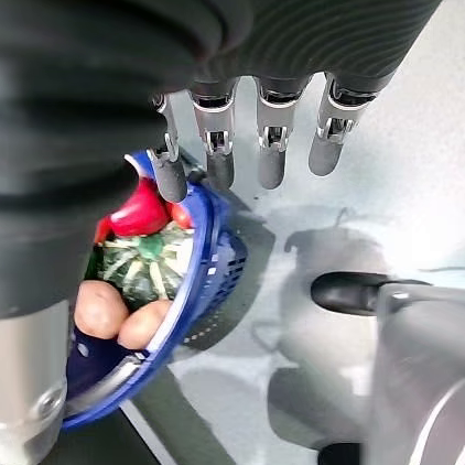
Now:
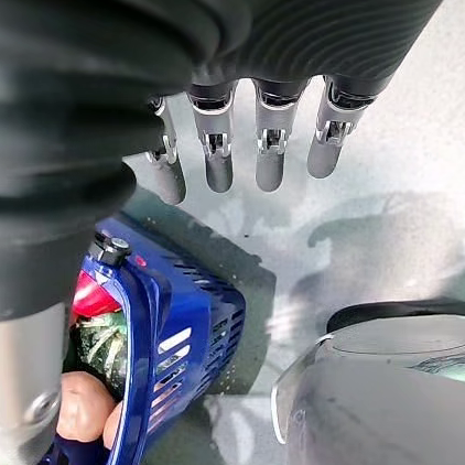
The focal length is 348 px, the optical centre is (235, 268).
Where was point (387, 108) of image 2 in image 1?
[400, 110]
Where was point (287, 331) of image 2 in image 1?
[277, 284]
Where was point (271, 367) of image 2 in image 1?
[257, 313]
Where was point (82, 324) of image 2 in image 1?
[105, 244]
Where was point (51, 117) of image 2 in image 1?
on the gripper
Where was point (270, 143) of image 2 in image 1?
on the gripper
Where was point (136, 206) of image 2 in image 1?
hidden
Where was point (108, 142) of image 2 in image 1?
on the gripper
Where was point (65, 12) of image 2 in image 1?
on the gripper
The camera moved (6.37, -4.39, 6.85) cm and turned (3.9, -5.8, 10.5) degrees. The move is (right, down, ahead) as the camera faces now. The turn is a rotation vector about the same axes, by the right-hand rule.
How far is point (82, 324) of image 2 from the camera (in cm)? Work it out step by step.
Match in image 1: (105, 244)
Lens distortion: small
Without the rotation = (105, 244) rotated by (-3.9, 5.8, -10.5) degrees = (144, 288)
Parallax in x = 144 - 82 = 62 px
Pixels from centre = 144 - 235 = -91 px
Depth = (focal length * move right - pixels from centre * move ahead) / parallax = (348 * 6.37 - (-91) * 6.85) / 62 = (2216.76 - (-623.35)) / 62 = 2840.11 / 62 = 45.8 cm
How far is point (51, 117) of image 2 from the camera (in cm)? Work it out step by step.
Match in image 1: it moves with the camera, so can't triangulate
Estimated depth ~ 4.3 cm
